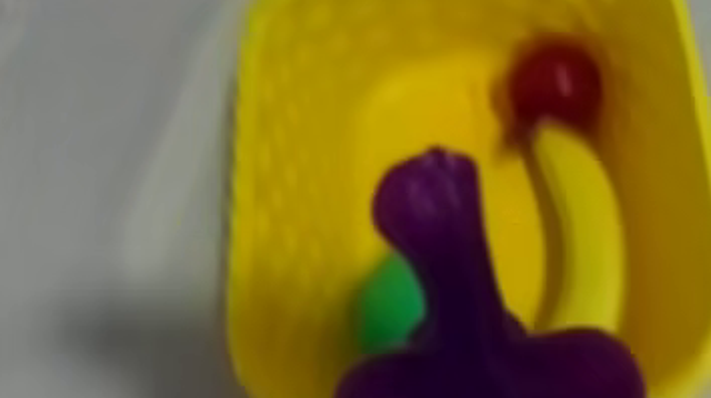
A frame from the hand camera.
Input: If I'm looking through this camera, how far away is the small red fruit? (Unit: centimeters)
If something is missing from the image, reply "None".
Output: approx. 38.0 cm
Input: Please tell me the depth of the spot at pixel (121, 386) as seen from the camera. (Unit: centimeters)
Output: approx. 41.2 cm
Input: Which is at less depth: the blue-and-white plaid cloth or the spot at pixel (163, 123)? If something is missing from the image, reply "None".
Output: None
Input: At which pixel can you see a banana, and how far away, in centimeters? If something is missing from the image, reply "None".
Output: (583, 232), 35.8 cm
Input: How far from the camera would you say the green fruit is? (Unit: centimeters)
If something is missing from the image, reply "None".
Output: approx. 34.6 cm
